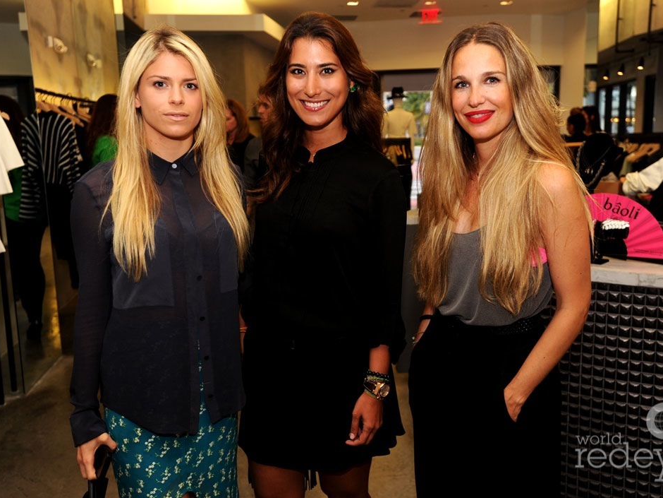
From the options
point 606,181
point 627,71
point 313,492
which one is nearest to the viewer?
point 313,492

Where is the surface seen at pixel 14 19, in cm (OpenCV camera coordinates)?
(-199, -144, 388)

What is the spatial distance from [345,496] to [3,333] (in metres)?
3.60

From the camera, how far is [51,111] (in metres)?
4.34

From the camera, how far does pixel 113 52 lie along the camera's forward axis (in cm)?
641

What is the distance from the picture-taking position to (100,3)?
5920 millimetres

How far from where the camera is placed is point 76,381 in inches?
59.1

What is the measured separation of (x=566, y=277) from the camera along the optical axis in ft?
4.89

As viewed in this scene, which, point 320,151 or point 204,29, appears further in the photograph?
point 204,29

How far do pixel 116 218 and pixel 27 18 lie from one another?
3262 mm

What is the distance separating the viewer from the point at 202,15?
26.5 ft

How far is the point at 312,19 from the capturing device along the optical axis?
5.49 ft

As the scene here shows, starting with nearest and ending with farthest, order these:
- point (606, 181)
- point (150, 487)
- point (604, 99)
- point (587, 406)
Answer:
point (150, 487)
point (587, 406)
point (606, 181)
point (604, 99)

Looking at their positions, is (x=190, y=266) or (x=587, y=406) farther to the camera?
(x=587, y=406)

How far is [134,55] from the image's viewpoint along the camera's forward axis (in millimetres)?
1498

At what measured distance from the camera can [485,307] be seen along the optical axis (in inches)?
62.2

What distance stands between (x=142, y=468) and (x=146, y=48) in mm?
1020

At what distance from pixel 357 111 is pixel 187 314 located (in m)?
0.74

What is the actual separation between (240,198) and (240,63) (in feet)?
24.3

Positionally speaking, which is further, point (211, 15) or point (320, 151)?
point (211, 15)

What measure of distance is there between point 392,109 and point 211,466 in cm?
903

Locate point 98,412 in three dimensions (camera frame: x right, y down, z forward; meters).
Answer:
(-0.58, 0.40, 1.53)

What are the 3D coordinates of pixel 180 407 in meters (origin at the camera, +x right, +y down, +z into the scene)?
(-0.37, 0.39, 1.53)
